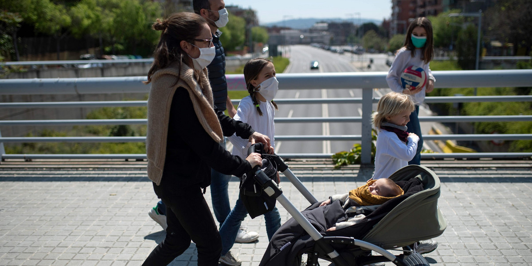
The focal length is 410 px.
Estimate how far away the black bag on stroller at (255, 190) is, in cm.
247.7
